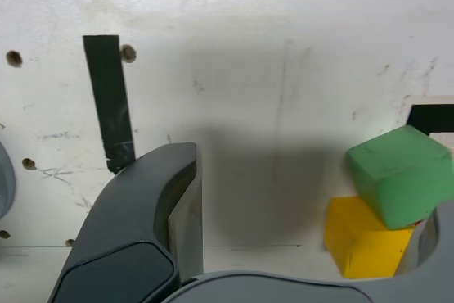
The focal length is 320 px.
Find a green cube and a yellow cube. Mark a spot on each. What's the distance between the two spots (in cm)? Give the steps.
Green cube: pixel (401, 174), depth ≈ 17.4 cm
Yellow cube: pixel (360, 240), depth ≈ 19.9 cm
Offset across the image ≈ 4.1 cm
Depth offset = 19.9 − 17.4 = 2.5 cm
Straight-line distance = √(offset across the image² + depth offset²) = √(4.1² + 2.5²) = 4.8 cm
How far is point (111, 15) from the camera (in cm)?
16.6
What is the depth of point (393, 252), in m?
0.20
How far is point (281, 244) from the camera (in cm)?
25.0
